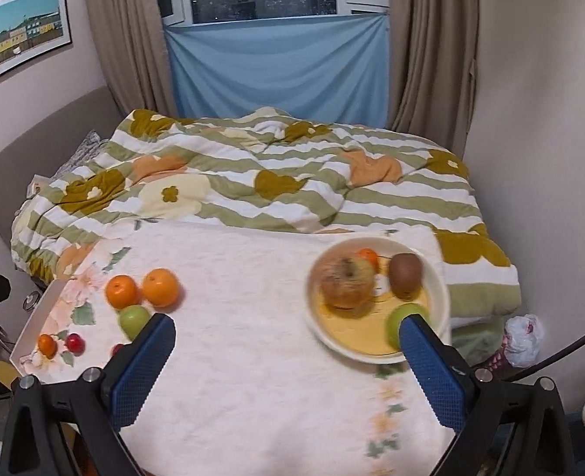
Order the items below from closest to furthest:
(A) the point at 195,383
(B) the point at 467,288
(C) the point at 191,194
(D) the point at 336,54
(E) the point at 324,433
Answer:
(E) the point at 324,433, (A) the point at 195,383, (B) the point at 467,288, (C) the point at 191,194, (D) the point at 336,54

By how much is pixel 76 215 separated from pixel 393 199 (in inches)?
47.09

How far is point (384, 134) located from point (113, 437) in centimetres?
134.4

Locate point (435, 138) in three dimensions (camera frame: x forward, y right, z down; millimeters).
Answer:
(1278, 804, -560)

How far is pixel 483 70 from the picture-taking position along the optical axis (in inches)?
31.91

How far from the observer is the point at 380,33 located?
1068 mm

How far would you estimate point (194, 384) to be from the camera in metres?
0.278

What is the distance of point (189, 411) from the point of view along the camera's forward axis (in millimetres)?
252

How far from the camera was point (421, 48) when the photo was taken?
0.925m

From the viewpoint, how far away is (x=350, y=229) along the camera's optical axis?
709mm

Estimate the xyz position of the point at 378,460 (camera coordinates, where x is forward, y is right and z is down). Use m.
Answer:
(0.204, 0.096, 0.238)

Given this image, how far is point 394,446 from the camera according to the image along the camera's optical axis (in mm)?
214

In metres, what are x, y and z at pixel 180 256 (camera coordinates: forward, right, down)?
(0.434, -0.193, 0.031)

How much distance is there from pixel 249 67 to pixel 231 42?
196mm

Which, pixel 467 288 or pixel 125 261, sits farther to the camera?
pixel 467 288

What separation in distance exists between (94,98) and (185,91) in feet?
2.034

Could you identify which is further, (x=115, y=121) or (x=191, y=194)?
(x=115, y=121)

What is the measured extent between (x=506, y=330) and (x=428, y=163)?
2.274 ft

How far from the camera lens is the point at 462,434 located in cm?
4.2

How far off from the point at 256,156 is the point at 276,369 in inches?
36.46

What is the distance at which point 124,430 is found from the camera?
0.220 metres

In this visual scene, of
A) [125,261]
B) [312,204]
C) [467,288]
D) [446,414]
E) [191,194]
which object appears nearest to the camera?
[446,414]

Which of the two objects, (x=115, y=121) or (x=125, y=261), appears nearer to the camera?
(x=125, y=261)
